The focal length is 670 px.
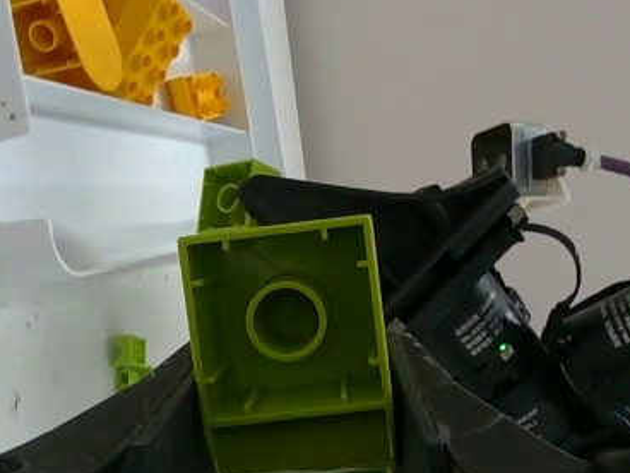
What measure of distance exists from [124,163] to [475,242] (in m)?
0.206

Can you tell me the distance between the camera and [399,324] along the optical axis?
28.8 centimetres

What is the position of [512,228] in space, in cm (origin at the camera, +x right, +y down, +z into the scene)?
(9.2, -0.3, 30.8)

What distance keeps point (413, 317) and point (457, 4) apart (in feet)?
2.164

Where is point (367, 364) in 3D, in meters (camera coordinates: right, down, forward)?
(0.010, 0.023, 0.121)

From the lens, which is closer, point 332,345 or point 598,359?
point 332,345

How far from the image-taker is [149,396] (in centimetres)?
10.2

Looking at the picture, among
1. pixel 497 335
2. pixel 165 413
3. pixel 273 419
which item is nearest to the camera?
pixel 165 413

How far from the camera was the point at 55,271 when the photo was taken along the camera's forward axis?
26.5 cm

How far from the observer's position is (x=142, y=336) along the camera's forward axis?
1.266ft

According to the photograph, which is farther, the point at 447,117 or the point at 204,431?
the point at 447,117

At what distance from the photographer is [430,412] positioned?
0.307 feet

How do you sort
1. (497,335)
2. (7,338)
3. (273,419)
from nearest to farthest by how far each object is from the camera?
(273,419), (7,338), (497,335)

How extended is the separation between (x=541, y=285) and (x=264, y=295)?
73.9 cm

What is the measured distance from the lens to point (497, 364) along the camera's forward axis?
0.316m

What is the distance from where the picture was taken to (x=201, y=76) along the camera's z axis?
47.3cm

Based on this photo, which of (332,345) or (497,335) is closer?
(332,345)

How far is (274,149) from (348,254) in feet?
1.500

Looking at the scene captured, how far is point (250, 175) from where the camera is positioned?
29.7 cm

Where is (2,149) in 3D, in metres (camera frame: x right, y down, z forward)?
(-0.134, -0.037, 0.294)

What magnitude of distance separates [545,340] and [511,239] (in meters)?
0.057

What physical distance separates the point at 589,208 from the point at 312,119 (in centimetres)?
36.6

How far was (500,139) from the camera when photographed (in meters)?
0.360
